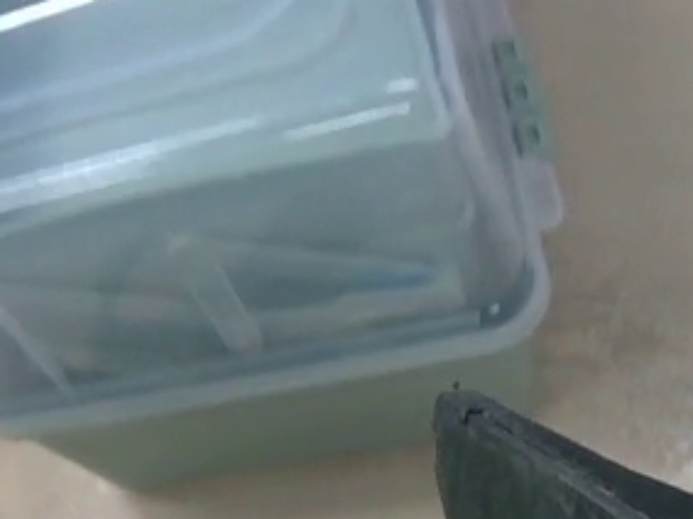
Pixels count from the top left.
> How far apart, point to point, are point (429,258) and point (30,211)?
(A) 12 centimeters (B) 26 centimeters (C) 6 centimeters
(A)
> Depth of point (30,211) from the viewer?
(A) 56 centimeters (B) 16 centimeters (C) 30 centimeters
(C)
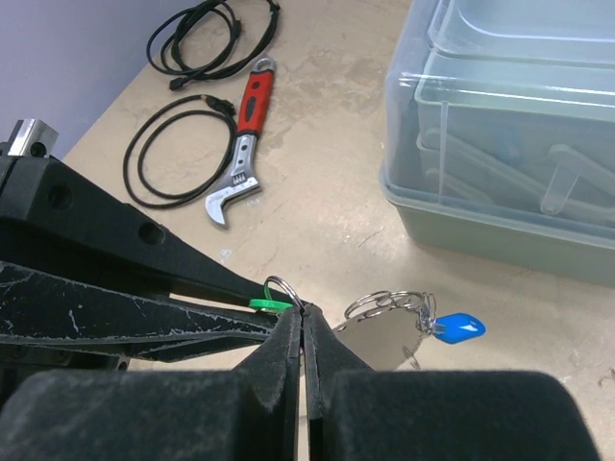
> How far apart, point to point, are point (449,48) and point (265,106)?
(A) 21 centimeters (B) 56 centimeters (C) 35 centimeters
(C)
> Depth of point (556,292) from the viewer?
(A) 130 centimeters (B) 36 centimeters (C) 55 centimeters (D) 84 centimeters
(B)
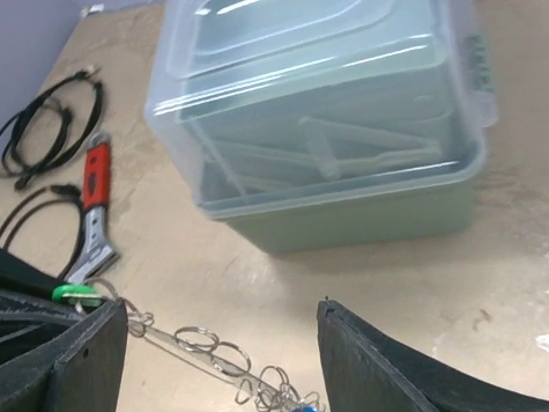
> How far apart, point to point, are point (498,8) and point (94,221)?
(A) 50 centimeters (B) 81 centimeters (C) 132 centimeters (D) 216 centimeters
(A)
> Depth of point (452,244) from the viewer?
(A) 43 centimeters (B) 5 centimeters (C) 11 centimeters (D) 21 centimeters
(A)
